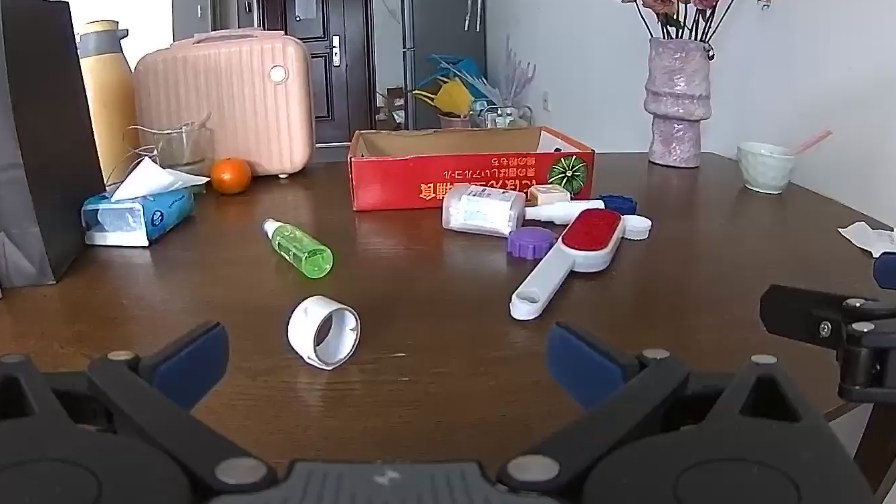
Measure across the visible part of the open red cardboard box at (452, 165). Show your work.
True size: about 32.9 cm
Endpoints: (348, 173), (594, 156)
Apparent size = sqrt((594 - 348)^2 + (173 - 156)^2) = 247 px
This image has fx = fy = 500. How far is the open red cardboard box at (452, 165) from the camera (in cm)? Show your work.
Depth = focal length * true size / apparent size = 500 * 32.9 / 247 = 66.6 cm
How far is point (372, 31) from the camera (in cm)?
486.3
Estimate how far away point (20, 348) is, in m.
0.325
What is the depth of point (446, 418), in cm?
27.5
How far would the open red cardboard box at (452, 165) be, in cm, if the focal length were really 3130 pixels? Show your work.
Depth = focal length * true size / apparent size = 3130 * 32.9 / 247 = 416.9 cm
